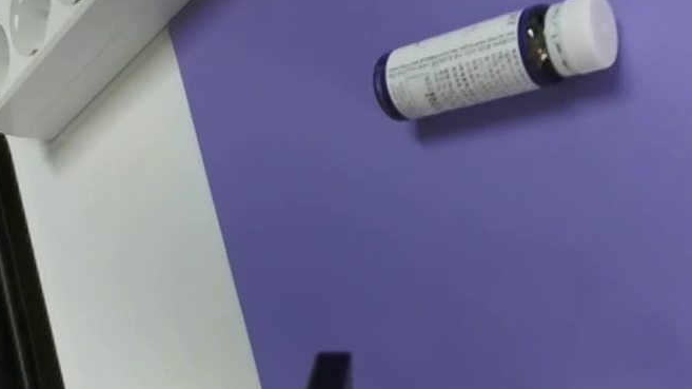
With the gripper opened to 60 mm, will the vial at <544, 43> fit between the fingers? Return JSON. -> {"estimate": true}
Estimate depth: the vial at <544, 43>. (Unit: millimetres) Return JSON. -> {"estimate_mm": 230}
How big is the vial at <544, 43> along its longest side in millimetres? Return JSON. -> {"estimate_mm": 81}
